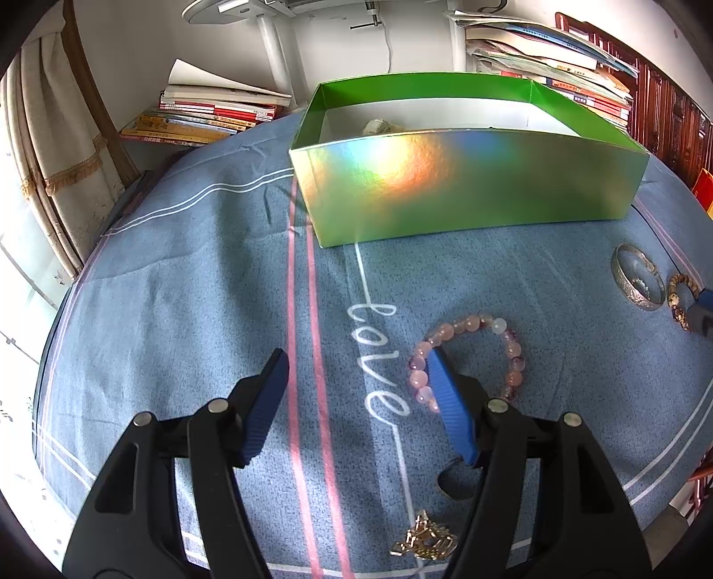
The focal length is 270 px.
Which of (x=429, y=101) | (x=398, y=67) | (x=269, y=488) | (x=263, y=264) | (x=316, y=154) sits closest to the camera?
(x=269, y=488)

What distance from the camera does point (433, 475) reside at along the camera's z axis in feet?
0.303

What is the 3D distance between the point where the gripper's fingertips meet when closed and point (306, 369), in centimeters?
2.6

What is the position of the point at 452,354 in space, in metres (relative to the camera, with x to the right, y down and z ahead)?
(0.047, 0.035, 0.126)

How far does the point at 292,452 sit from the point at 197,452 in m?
0.065

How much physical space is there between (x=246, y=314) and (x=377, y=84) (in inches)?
10.92

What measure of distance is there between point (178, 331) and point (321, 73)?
0.554 meters

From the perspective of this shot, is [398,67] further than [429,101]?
Yes

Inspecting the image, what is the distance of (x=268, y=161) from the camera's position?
0.962 ft

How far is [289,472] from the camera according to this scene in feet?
0.326

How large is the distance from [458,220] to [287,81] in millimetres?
449

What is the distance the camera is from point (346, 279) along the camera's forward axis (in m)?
0.166

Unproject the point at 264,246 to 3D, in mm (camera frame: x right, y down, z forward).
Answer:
(-70, -27, 200)

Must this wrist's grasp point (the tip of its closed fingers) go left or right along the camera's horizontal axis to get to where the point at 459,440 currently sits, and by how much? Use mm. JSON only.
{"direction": "right", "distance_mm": 33}

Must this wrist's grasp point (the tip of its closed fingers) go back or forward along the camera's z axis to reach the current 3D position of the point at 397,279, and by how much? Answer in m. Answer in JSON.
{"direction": "forward", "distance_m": 0.028}

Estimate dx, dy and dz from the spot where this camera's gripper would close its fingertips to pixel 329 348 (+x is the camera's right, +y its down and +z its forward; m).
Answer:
(-0.013, -0.001, 0.007)

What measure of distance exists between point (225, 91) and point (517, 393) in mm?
504

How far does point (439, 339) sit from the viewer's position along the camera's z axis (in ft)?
0.435

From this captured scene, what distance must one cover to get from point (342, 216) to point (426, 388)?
0.351ft

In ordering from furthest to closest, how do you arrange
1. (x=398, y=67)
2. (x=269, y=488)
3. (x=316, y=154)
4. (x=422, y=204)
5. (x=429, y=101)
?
(x=398, y=67), (x=429, y=101), (x=422, y=204), (x=316, y=154), (x=269, y=488)

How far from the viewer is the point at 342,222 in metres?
0.165

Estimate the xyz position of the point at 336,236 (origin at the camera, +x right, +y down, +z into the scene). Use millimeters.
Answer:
(-13, -30, 174)

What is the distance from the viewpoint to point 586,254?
0.145 metres

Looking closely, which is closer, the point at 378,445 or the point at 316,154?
the point at 378,445

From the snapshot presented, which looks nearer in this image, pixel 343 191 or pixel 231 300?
pixel 343 191

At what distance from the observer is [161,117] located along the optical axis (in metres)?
0.325

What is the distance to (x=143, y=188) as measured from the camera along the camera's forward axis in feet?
1.178
